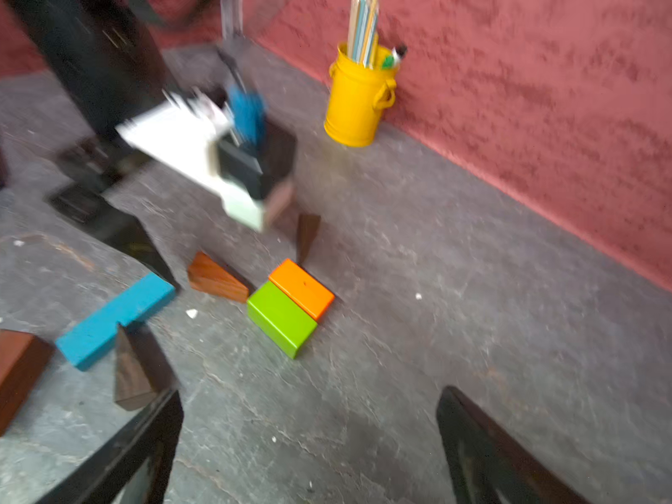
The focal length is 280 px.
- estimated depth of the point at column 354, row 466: 9 inches.
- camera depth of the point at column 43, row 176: 12 inches.
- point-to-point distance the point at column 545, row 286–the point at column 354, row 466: 13 inches.
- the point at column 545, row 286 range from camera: 15 inches.
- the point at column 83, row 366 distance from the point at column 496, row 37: 24 inches.
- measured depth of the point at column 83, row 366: 8 inches.
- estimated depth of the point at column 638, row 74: 15 inches.
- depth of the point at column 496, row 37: 17 inches.
